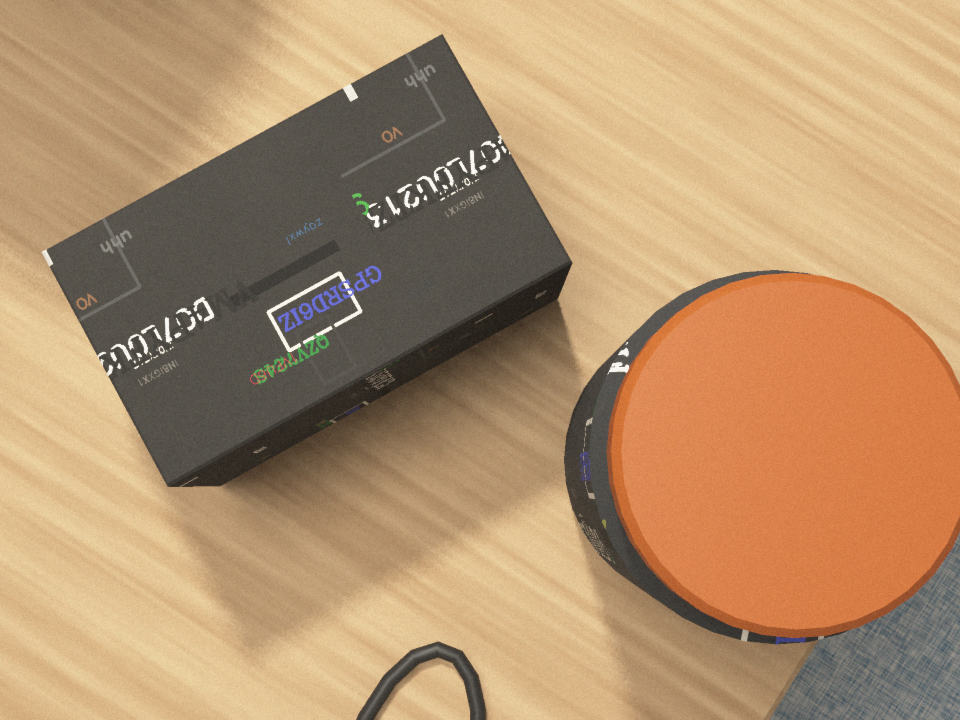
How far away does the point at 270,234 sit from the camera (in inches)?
14.02

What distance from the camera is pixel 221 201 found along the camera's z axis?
0.357m

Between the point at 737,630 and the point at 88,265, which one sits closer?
the point at 737,630

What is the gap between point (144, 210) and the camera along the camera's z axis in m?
0.357

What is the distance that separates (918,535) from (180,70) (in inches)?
10.27

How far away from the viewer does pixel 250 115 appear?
17.02 inches

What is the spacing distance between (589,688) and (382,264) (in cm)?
14.7

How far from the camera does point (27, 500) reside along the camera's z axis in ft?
1.386

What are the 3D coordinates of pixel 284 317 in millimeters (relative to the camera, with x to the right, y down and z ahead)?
(-49, -11, 354)

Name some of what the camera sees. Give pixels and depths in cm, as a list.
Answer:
- box (311, 269): 35.5 cm

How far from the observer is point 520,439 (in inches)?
16.68

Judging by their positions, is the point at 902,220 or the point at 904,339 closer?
the point at 904,339

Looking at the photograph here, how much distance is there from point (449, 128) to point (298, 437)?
0.104 meters

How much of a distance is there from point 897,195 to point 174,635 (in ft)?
0.831

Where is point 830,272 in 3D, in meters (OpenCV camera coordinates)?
(0.106, -0.026, 0.428)

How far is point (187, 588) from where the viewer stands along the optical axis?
42.0 cm

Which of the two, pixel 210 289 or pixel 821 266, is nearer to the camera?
pixel 210 289

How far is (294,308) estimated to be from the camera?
354 mm
